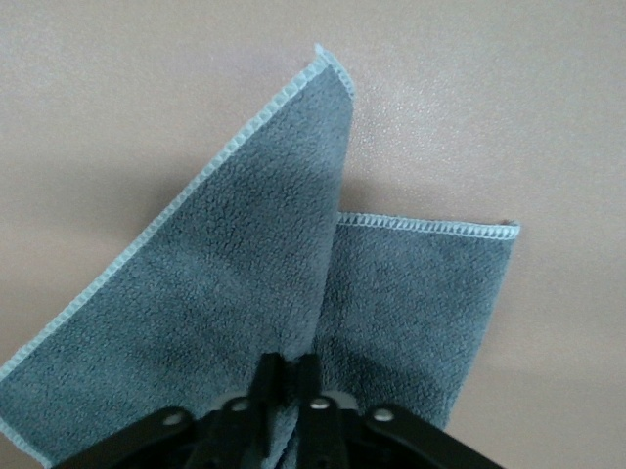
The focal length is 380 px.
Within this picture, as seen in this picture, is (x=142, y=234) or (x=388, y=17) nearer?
(x=388, y=17)

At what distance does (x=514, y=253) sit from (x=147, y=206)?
0.525 ft

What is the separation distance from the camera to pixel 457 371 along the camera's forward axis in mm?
163

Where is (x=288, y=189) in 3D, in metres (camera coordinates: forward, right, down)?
(0.153, -0.011, -0.019)

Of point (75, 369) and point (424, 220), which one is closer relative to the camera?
point (424, 220)

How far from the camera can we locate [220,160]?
0.153 m

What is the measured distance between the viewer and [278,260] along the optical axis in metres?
0.159

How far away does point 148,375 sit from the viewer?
0.593 feet

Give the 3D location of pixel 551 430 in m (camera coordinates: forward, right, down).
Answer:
(0.177, 0.111, 0.092)

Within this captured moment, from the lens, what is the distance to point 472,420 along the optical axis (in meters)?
0.178

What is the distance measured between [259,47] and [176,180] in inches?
2.55

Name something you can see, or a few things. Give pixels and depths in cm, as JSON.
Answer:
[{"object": "towel", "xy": [293, 293], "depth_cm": 16.1}]

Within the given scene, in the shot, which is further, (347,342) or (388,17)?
(347,342)

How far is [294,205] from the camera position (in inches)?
6.09

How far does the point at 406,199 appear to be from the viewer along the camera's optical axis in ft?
0.523

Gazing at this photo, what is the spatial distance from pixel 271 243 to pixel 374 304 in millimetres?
52

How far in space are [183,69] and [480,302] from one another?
156 millimetres

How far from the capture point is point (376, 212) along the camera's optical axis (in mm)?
162
